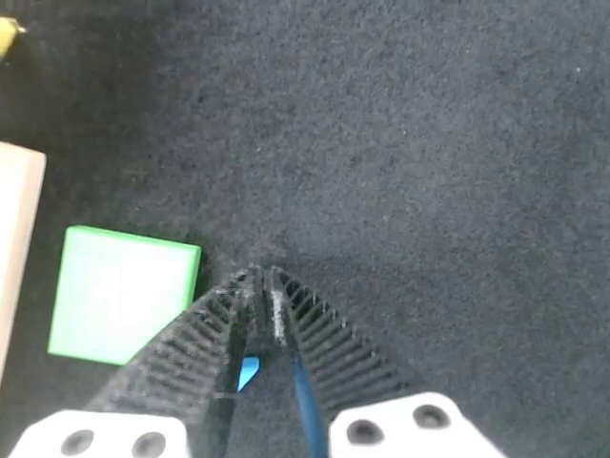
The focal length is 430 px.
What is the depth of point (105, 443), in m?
0.069
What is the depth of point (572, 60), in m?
0.132
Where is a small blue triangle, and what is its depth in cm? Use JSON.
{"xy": [251, 364], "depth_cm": 12.7}
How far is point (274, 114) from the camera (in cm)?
12.7
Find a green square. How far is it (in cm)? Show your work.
Pixel: (126, 283)
Edge pixels: (113, 363), (134, 235)
Size in the image = √((134 - 113)² + (363 - 235)²) = 130 px
True size ≈ 3.5 cm
Depth = focal length · true size / size in the image = 430 · 3.5 / 130 = 11.6 cm
